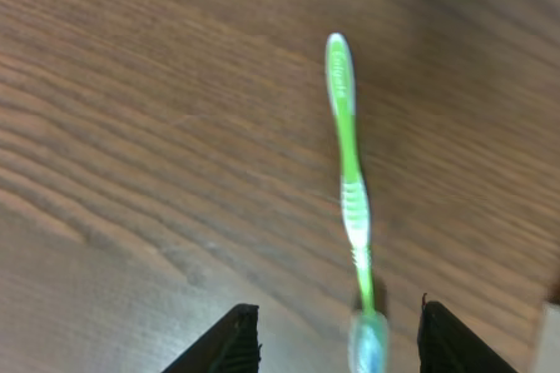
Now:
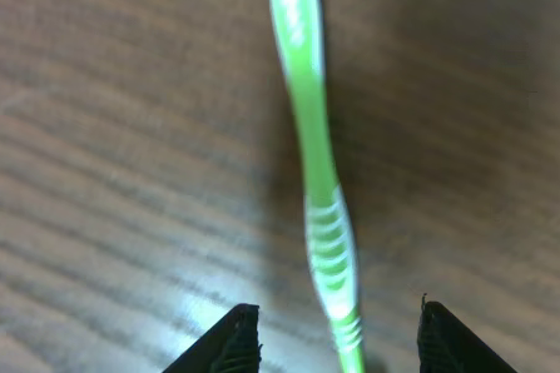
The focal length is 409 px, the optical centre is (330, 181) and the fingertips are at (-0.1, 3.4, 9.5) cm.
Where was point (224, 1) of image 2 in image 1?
[300, 73]
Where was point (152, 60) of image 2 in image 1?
[258, 102]
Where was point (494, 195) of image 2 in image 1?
[447, 184]
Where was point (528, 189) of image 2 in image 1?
[467, 182]
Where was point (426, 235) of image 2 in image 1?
[409, 205]
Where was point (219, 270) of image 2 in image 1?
[290, 223]
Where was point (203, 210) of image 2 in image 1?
[283, 187]
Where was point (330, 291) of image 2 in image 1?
[354, 230]
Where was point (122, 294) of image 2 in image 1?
[232, 235]
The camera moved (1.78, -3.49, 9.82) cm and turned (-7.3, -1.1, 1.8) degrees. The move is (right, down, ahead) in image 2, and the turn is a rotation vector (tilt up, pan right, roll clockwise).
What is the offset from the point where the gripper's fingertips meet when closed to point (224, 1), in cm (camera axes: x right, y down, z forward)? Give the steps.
In image 1: (300, 73)
Lens distortion: small
Corrected for the turn = (300, 73) rotated by (7.3, 1.1, -1.8) degrees = (302, 16)
Parallax in x = 302 − 224 = 78 px
Pixels from centre = 302 − 330 = -28 px
Depth = (focal length × move right − pixels from centre × move ahead) / parallax = (409 × 1.78 − (-28) × 9.82) / 78 = (728.02 − (-274.96)) / 78 = 1002.98 / 78 = 12.9 cm
Right of the camera = (x − centre x) × depth / focal length = (224 − 330) × 12.9 / 409 = -3.3 cm
Down from the camera = (y − centre y) × depth / focal length = (1 − 181) × 12.9 / 409 = -5.7 cm
From the fingertips = (right, down, depth) − fingertips = (-3.3, -5.7, 12.9) − (-0.1, 3.4, 9.5) = (-3.2, -9.1, 3.4) cm
Between the fingers? no
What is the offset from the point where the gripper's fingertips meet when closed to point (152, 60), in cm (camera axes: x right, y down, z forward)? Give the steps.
In image 1: (258, 102)
Lens distortion: small
Corrected for the turn = (258, 102) rotated by (7.3, 1.1, -1.8) degrees = (260, 49)
Parallax in x = 260 − 152 = 108 px
Pixels from centre = 260 − 330 = -70 px
Depth = (focal length × move right − pixels from centre × move ahead) / parallax = (409 × 1.78 − (-70) × 9.82) / 108 = (728.02 − (-687.4)) / 108 = 1415.42 / 108 = 13.1 cm
Right of the camera = (x − centre x) × depth / focal length = (152 − 330) × 13.1 / 409 = -5.7 cm
Down from the camera = (y − centre y) × depth / focal length = (60 − 181) × 13.1 / 409 = -3.9 cm
From the fingertips = (right, down, depth) − fingertips = (-5.7, -3.9, 13.1) − (-0.1, 3.4, 9.5) = (-5.6, -7.3, 3.6) cm
Between the fingers? no
